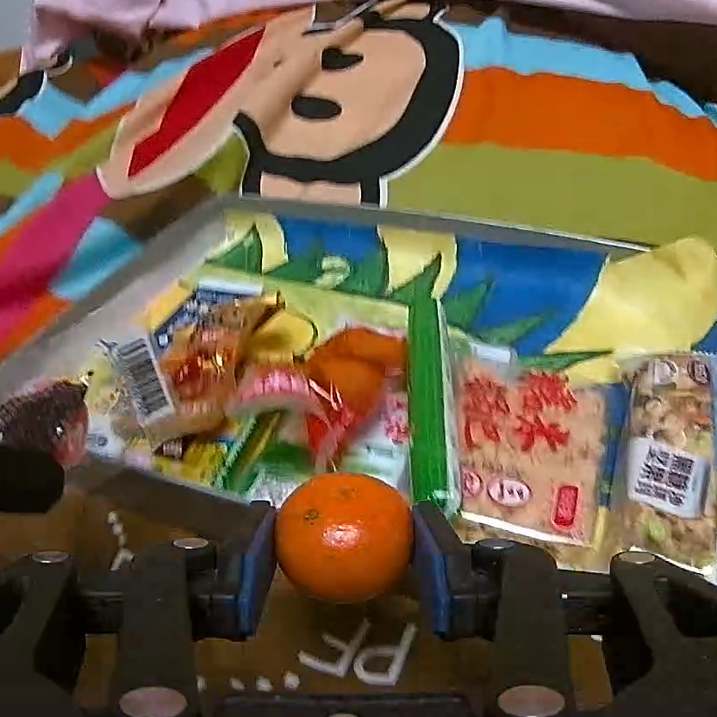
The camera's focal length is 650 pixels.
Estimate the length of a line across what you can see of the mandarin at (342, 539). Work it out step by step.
Physical size ≈ 2.8 cm
Opposite edges: (339, 603), (347, 472)
Size in the image = √((347 − 339)² + (603 − 472)²) = 131 px
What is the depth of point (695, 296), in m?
0.32
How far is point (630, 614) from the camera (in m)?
0.07
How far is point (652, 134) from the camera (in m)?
0.42
